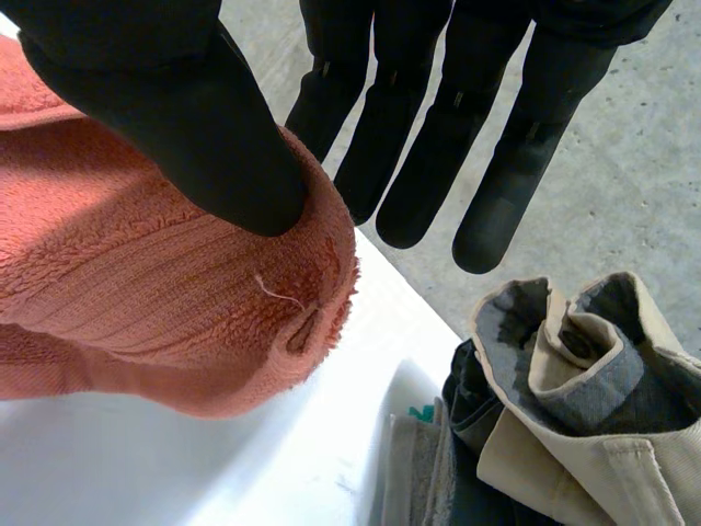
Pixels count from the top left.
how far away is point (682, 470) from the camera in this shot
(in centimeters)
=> It's about 13.5 cm away.
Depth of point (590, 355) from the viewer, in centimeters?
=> It's about 23.2 cm away.
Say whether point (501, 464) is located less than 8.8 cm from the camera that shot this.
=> No
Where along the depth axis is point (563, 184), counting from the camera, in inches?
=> Somewhere near 21.8 in.
